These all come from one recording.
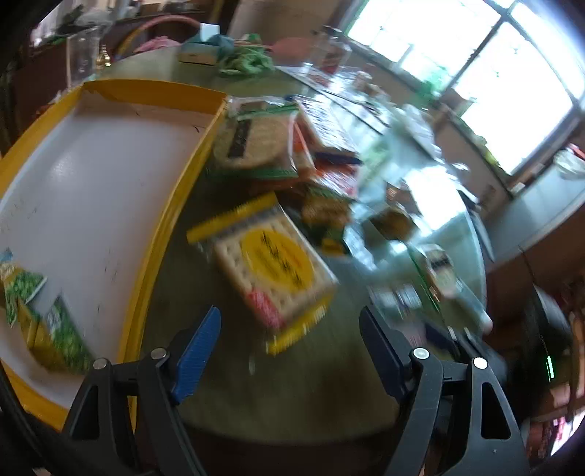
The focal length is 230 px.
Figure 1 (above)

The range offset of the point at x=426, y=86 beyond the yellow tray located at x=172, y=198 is 0.42 metres.
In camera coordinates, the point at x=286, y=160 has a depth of 0.18 metres.
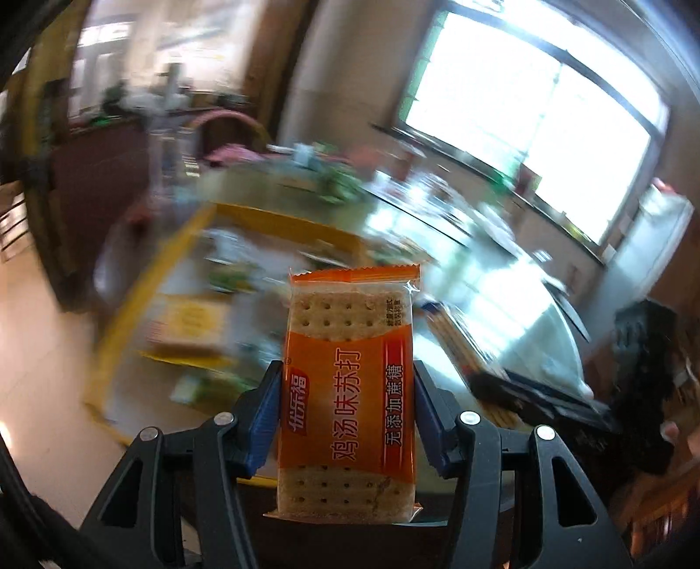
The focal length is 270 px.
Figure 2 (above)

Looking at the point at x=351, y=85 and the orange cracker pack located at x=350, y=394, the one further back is the point at x=351, y=85.
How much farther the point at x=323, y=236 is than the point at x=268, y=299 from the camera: 0.10 metres.
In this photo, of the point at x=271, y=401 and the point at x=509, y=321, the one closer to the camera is the point at x=271, y=401.
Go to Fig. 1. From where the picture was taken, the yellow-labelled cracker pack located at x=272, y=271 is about 0.14 metres away.
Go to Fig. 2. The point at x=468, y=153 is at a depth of 1.44 metres.
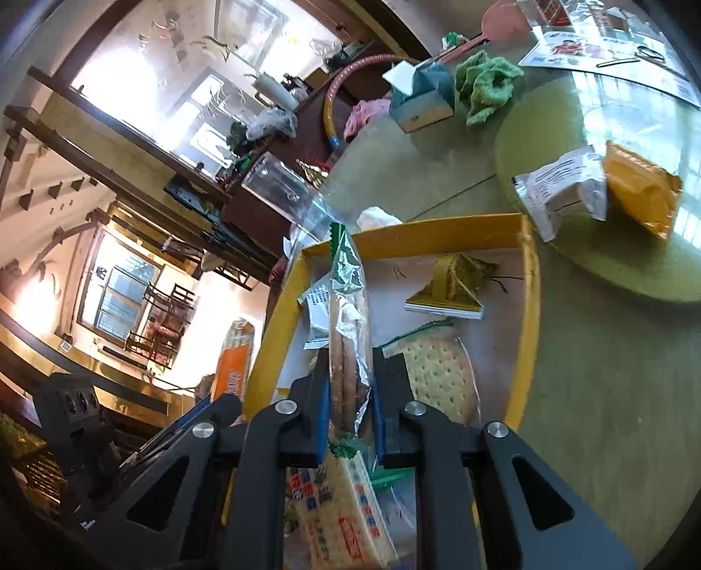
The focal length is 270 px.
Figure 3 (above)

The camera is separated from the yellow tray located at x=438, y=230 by 0.18 metres.
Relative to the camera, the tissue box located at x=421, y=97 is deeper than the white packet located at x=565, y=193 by 0.15 metres.
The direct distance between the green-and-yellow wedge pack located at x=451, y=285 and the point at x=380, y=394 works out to 0.09 metres.
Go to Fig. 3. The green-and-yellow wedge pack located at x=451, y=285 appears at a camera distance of 0.16 metres.
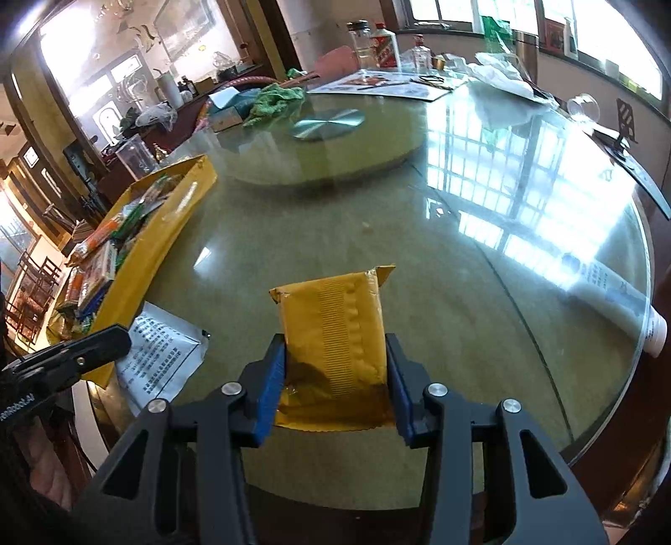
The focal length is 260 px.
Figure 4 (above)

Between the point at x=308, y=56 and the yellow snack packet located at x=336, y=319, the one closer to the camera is the yellow snack packet located at x=336, y=319.
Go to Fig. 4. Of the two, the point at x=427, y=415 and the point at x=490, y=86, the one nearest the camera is the point at x=427, y=415.
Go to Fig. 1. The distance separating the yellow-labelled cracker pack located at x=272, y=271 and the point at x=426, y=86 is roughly 0.87 metres.
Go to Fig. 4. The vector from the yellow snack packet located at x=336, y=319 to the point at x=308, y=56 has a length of 2.12 metres.
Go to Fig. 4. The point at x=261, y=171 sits 0.31 metres from the camera.
